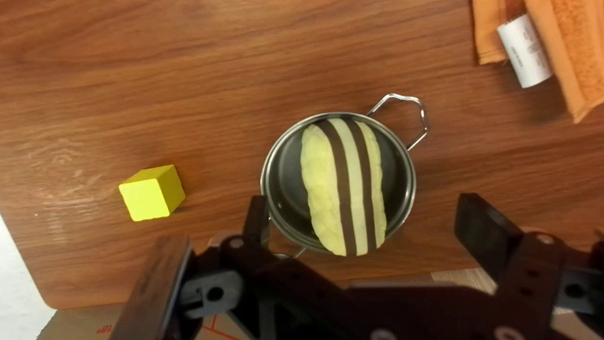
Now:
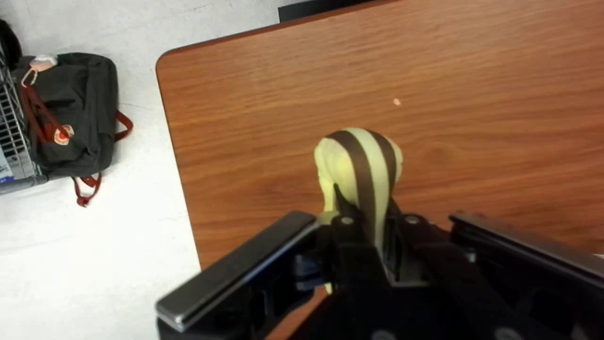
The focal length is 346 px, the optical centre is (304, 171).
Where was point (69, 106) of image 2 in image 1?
out of view
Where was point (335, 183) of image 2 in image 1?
moved
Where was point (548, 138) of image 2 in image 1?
out of view
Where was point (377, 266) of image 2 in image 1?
on the gripper
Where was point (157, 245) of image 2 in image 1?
hidden
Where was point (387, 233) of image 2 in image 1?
on the gripper
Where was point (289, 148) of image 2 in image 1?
[25, 3]
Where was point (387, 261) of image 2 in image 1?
on the gripper
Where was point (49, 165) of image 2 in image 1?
out of view
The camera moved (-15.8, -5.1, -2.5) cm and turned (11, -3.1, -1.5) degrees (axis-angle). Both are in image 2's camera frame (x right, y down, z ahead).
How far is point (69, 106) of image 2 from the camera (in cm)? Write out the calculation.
In image 1: out of view, so can't triangulate
Depth by eye ≈ 96.7 cm
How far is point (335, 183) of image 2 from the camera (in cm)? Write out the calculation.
In image 1: it moved, so can't triangulate
Depth by eye ≈ 15.4 cm
